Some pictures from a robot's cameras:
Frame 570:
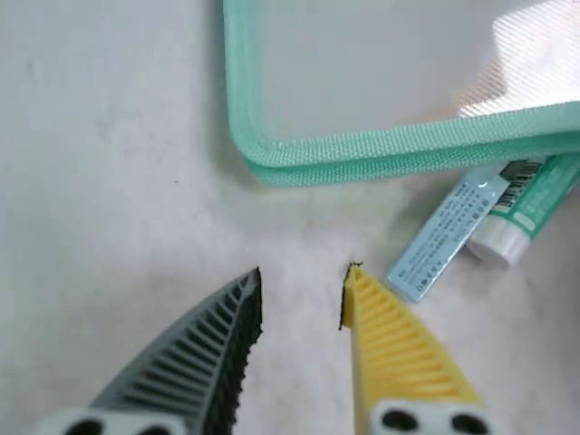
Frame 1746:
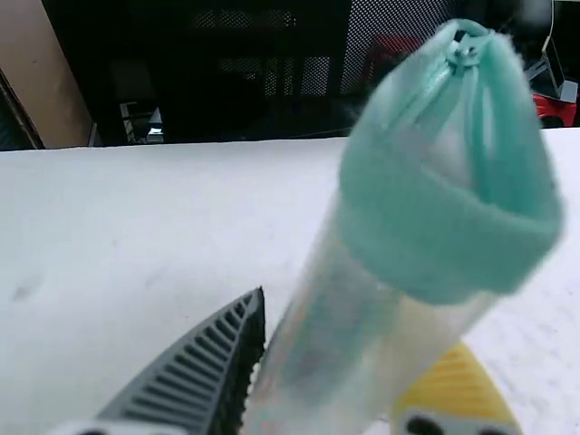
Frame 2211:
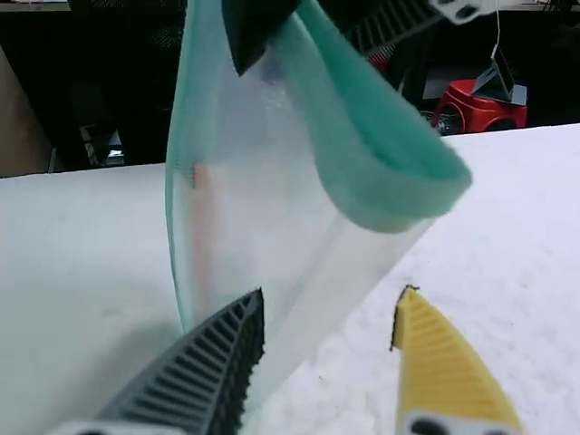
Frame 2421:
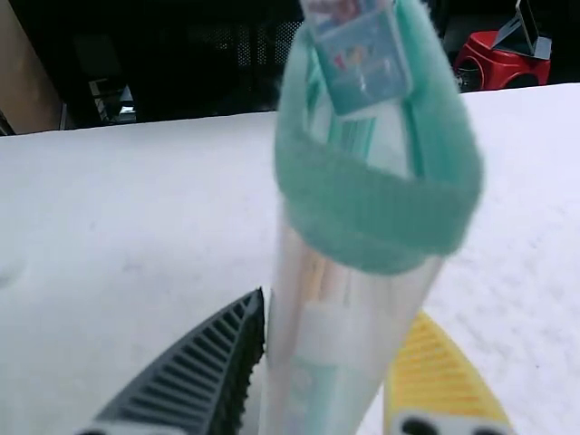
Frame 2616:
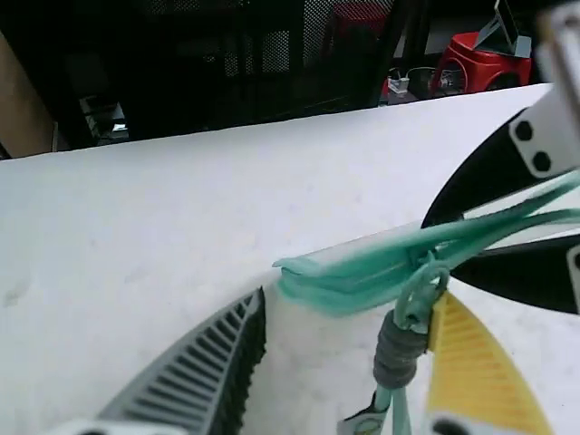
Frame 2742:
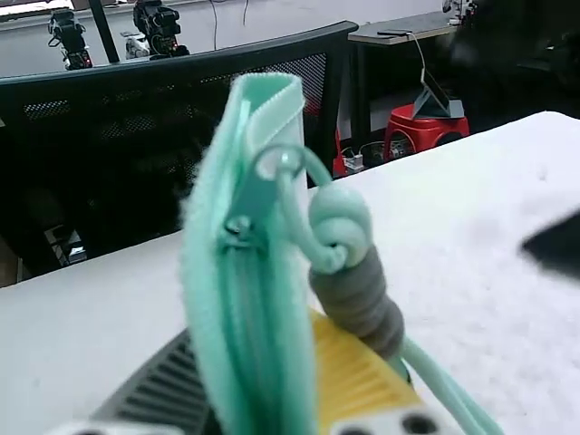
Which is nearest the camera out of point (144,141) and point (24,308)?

Point (24,308)

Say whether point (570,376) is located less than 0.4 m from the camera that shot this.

Yep

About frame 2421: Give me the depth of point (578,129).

About 0.484 m

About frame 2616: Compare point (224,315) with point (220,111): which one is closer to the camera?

Point (224,315)

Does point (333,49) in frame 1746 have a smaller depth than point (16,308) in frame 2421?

Nope

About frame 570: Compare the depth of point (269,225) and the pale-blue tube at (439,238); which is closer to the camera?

The pale-blue tube at (439,238)

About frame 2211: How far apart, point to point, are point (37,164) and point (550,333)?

About 1.227 m

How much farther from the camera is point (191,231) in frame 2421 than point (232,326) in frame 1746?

0.229 m

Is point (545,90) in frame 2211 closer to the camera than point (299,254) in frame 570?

Nope

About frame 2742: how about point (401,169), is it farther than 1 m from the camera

Nope

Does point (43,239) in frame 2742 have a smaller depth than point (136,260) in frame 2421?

Nope

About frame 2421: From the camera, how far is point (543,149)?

About 0.450 m

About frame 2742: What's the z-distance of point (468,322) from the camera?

About 0.312 m

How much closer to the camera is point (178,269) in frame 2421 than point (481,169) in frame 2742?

0.208 m

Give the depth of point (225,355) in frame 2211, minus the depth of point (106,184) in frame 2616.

-0.322 m

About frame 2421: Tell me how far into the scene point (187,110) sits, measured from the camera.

About 0.630 m

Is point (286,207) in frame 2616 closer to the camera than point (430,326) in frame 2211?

Nope

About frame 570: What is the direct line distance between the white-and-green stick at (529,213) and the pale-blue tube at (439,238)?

About 0.033 m

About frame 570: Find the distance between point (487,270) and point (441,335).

About 0.032 m

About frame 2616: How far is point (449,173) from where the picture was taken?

About 0.441 m

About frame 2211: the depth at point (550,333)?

About 0.301 m

